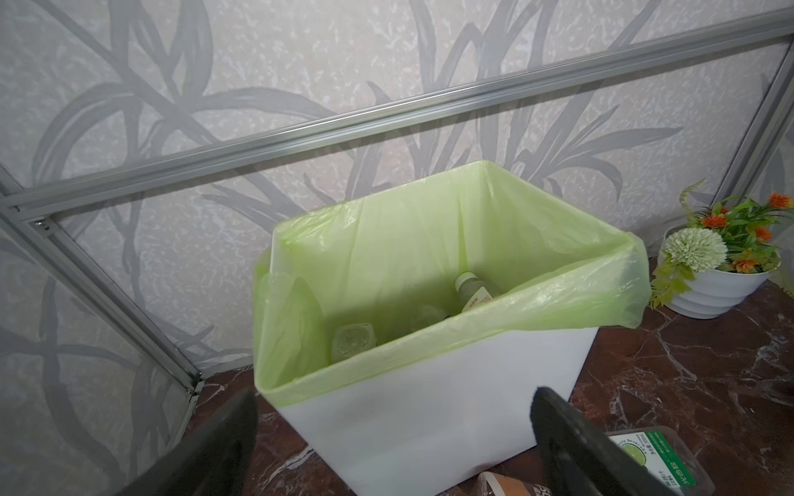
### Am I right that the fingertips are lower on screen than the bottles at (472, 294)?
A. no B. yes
B

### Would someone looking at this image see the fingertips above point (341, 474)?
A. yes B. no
A

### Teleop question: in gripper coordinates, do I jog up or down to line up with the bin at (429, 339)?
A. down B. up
A

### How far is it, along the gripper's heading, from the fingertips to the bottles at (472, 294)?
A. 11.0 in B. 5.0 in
A

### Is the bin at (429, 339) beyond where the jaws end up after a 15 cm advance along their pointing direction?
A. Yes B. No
B

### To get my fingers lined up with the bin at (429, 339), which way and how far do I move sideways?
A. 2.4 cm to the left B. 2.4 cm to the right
B

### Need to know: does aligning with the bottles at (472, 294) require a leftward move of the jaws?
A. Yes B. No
B

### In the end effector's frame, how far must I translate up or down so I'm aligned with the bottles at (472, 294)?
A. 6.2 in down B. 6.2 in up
A

